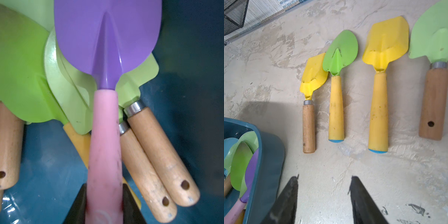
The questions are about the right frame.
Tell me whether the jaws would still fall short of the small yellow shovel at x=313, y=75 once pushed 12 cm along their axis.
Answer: yes
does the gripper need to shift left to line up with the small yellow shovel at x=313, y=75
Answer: yes
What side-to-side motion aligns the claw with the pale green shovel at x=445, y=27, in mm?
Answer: About 156 mm right, I think.
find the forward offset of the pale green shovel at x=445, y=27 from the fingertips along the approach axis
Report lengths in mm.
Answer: The pale green shovel at x=445, y=27 is 143 mm ahead.
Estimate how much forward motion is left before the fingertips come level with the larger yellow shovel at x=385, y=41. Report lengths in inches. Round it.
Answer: It's 6 in.
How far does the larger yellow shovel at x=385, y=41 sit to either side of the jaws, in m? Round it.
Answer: 0.09 m right, approximately.
